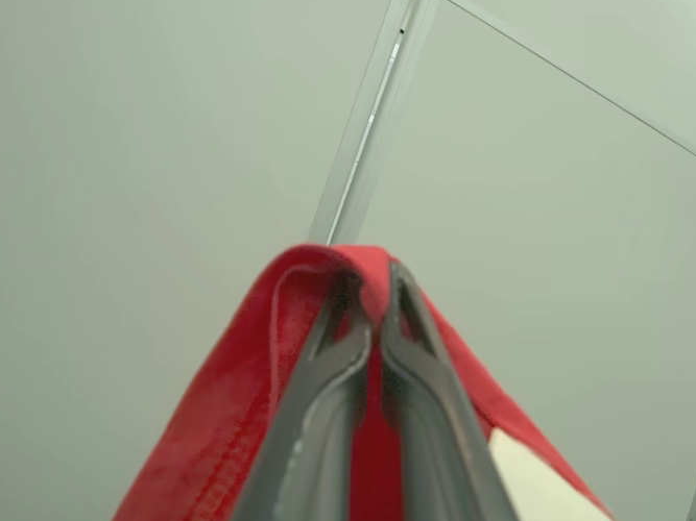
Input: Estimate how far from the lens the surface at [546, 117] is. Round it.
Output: It's roughly 89 centimetres from the lens.
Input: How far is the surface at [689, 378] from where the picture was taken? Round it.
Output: Approximately 110 centimetres.
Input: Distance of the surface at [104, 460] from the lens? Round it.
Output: Depth: 66 centimetres.
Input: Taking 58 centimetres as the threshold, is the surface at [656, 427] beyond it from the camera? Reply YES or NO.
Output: YES
